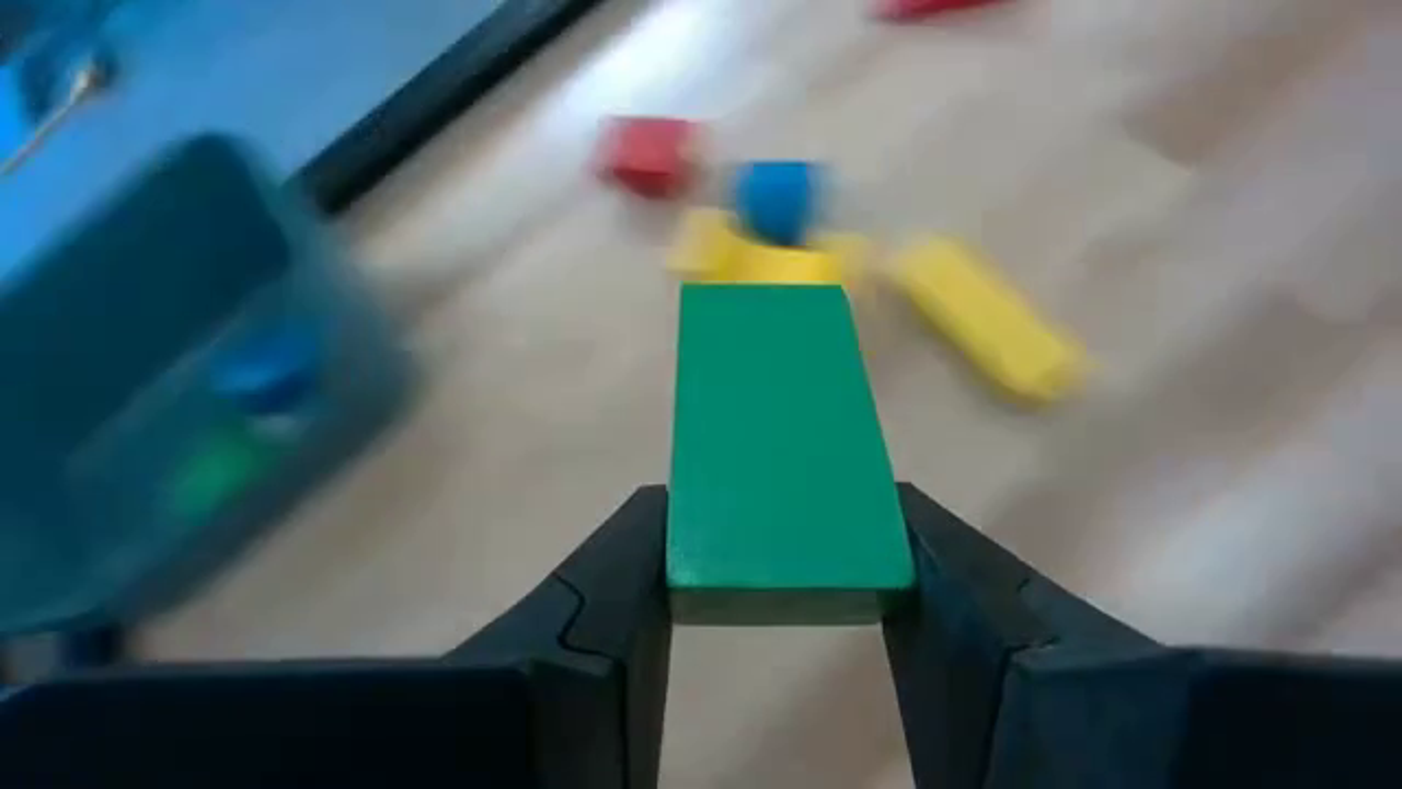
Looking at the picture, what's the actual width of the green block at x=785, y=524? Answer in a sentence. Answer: I'd estimate 28 mm.
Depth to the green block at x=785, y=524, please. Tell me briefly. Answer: About 88 mm.
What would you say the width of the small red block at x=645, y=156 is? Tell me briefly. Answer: 40 mm
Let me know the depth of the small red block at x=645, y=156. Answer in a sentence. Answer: The camera is 304 mm from the small red block at x=645, y=156.
